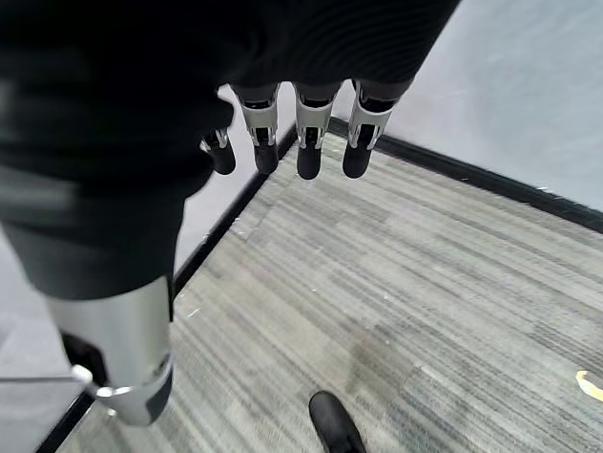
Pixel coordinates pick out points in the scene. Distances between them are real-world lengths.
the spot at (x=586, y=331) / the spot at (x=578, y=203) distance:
0.230 m.
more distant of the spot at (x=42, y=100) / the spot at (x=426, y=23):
The spot at (x=426, y=23).
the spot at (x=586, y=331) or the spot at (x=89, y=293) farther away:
The spot at (x=586, y=331).
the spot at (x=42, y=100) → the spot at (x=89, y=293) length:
0.042 m.
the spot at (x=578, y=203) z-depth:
0.549 m.
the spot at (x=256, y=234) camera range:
0.842 m.
